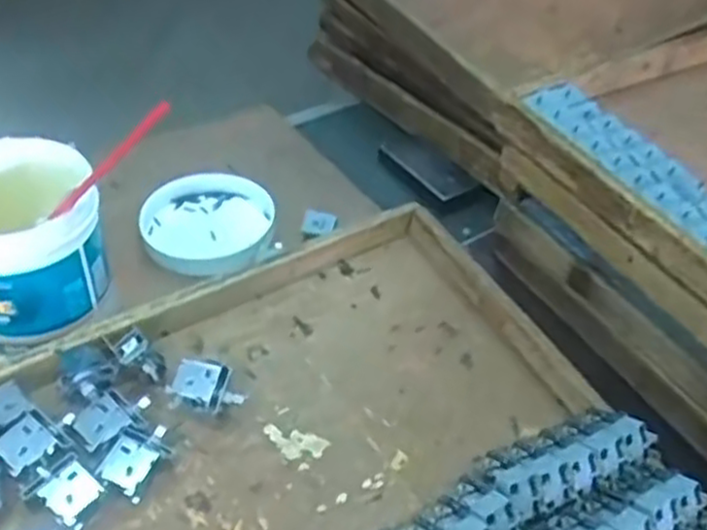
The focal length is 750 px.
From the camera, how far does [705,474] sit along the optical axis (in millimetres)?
621

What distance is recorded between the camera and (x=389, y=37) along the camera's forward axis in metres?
0.898

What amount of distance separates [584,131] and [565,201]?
0.059 meters

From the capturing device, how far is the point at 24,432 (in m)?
0.493

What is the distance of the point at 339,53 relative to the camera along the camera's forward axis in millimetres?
948

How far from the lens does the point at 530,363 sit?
0.604 metres

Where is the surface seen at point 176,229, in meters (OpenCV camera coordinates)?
(-0.167, -0.033, 0.709)

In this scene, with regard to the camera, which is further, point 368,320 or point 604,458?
point 368,320

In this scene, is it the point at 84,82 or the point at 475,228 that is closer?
the point at 475,228

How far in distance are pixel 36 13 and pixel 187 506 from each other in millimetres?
2076

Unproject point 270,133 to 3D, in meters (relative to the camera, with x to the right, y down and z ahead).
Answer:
(-0.089, -0.140, 0.804)

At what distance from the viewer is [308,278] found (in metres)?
0.639

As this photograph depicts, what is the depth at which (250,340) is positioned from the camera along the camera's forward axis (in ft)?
1.934

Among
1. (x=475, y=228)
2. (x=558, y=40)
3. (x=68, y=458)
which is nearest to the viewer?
(x=68, y=458)

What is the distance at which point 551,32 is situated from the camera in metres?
0.887

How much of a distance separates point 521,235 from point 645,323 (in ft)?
0.494

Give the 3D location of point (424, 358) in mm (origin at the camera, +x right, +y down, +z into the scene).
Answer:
(57, 74, 600)

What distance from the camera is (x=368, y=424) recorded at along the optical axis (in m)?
0.559

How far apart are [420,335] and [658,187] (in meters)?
0.215

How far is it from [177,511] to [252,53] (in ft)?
5.522

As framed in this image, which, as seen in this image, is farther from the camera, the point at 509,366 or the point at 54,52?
the point at 54,52

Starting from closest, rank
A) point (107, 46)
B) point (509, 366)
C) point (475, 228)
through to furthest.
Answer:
1. point (509, 366)
2. point (475, 228)
3. point (107, 46)

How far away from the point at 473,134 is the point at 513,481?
44.6 centimetres
